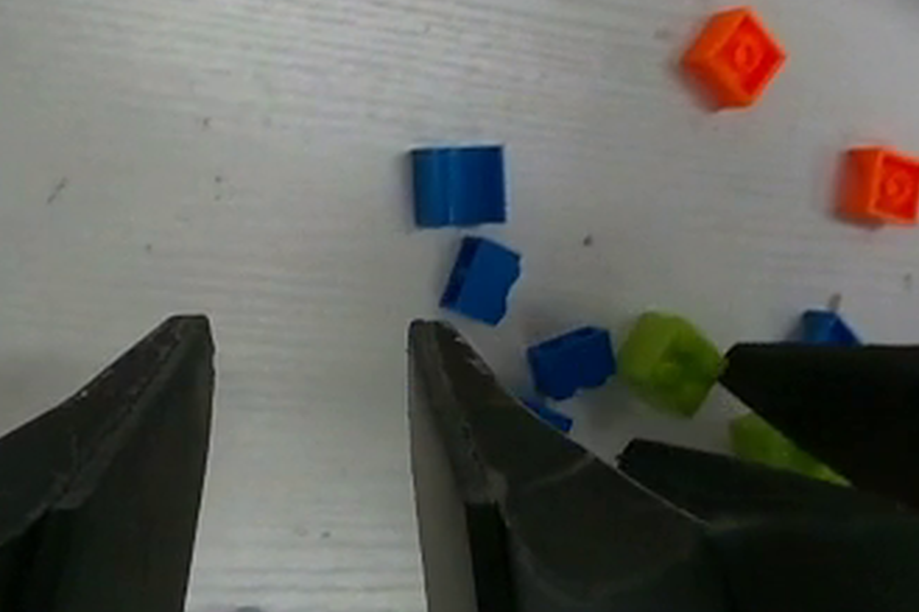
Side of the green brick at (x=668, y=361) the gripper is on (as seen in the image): left
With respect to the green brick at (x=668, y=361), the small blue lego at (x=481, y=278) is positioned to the left in the frame.
